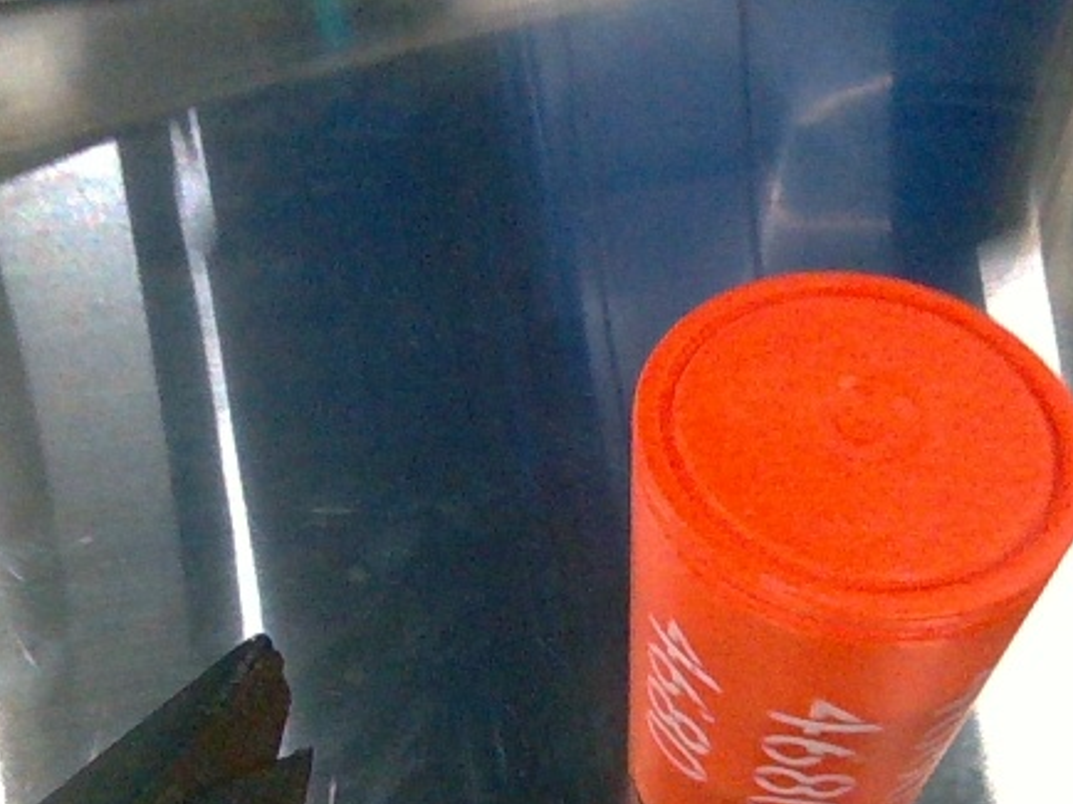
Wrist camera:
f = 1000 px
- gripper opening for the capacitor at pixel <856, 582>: 4.4 centimetres
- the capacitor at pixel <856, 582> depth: 9.2 centimetres
